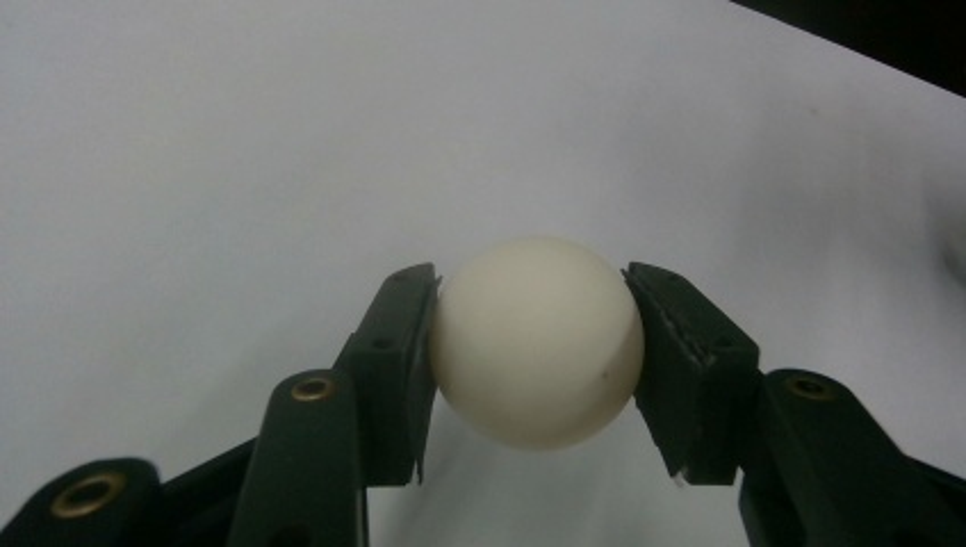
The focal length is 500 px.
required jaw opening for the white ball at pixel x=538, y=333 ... 0.033 m
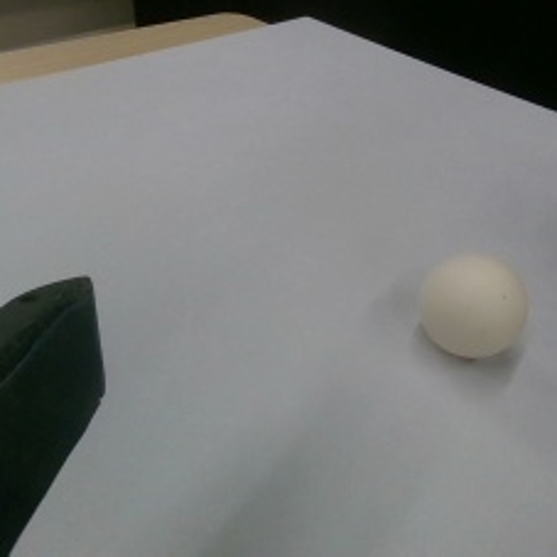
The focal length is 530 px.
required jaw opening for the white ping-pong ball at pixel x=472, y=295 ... 0.037 m
